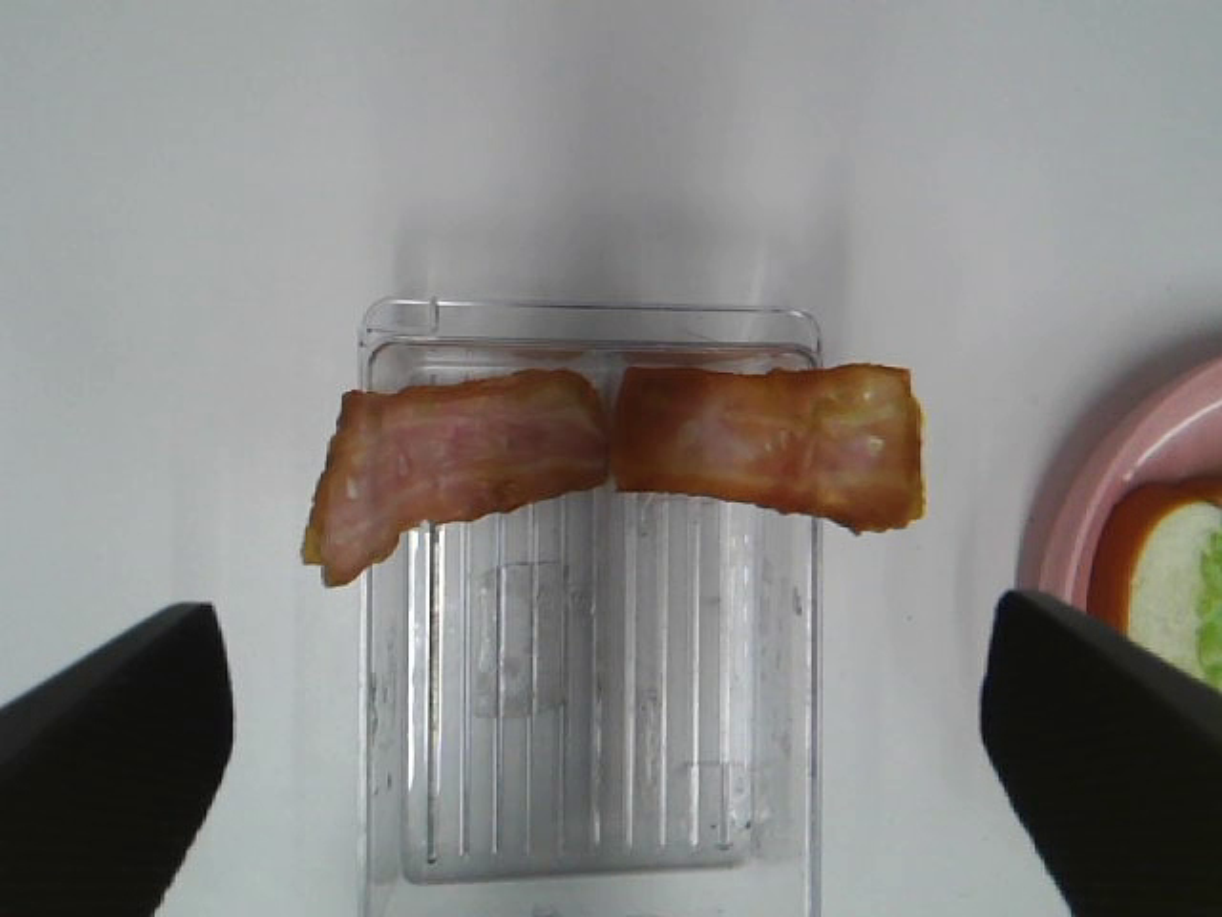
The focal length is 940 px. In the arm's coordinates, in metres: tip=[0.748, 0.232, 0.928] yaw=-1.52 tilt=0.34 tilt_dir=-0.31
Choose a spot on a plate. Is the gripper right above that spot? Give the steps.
Plate: pixel (1169, 440)
Where the gripper would land: (522, 481)
Offset right in the image ≈ 0.227 m
Offset up in the image ≈ 0.016 m
Image right, in the arm's axes = (cos(yaw), sin(yaw)) = (cos(-1.52), sin(-1.52)) = (0.051, -0.999)
Image up, in the arm's axes = (-sin(yaw), cos(yaw)) = (0.999, 0.051)
Move = offset right × image right + offset up × image up = 0.227 × (0.051, -0.999) + 0.016 × (0.999, 0.051) = (0.028, -0.226) m
New position = tip + move = (0.748, 0.232) + (0.028, -0.226) = (0.776, 0.006) m
Length of the move = √(0.028² + (-0.226)²) = 0.228 m
Lined up (within 0.02 m)? 0.228 ≥ 0.02, so no
